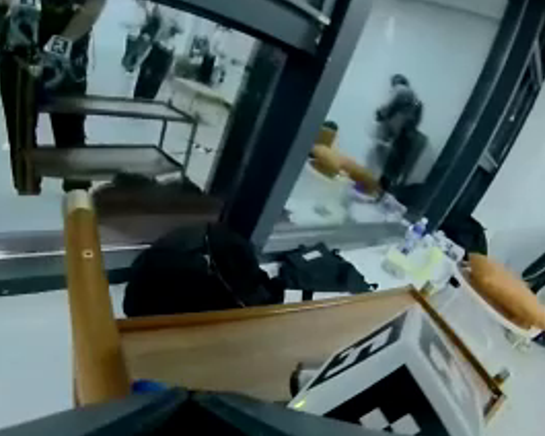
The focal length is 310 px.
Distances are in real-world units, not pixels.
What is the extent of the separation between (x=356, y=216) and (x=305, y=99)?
1155mm

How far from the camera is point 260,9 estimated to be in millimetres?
532

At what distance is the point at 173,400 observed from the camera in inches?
3.40

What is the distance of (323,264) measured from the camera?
107.9cm

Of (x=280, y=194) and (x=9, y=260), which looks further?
(x=280, y=194)

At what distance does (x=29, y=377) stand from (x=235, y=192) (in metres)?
0.67

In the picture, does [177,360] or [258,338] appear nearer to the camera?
[177,360]

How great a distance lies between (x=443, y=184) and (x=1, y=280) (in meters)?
2.30

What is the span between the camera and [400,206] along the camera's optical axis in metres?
2.15

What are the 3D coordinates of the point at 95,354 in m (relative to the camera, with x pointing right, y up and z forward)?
(-0.090, -0.073, 0.135)

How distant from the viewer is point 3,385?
1.129 ft

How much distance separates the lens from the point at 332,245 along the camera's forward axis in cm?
135.0

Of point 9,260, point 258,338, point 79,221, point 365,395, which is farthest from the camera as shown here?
point 9,260

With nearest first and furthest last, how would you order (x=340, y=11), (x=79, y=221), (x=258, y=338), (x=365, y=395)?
(x=365, y=395), (x=79, y=221), (x=258, y=338), (x=340, y=11)

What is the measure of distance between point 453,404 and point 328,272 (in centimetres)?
98.7

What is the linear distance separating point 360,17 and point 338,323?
0.62 m

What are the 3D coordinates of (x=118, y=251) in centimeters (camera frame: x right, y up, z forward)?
(-37.8, -8.3, 69.7)

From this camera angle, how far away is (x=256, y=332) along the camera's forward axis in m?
0.39

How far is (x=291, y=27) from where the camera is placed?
599 mm

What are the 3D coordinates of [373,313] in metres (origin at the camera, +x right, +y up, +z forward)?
(0.182, -0.165, 0.547)

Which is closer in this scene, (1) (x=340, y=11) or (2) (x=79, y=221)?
(2) (x=79, y=221)

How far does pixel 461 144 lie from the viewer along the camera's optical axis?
75.38 inches

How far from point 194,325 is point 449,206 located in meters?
2.11
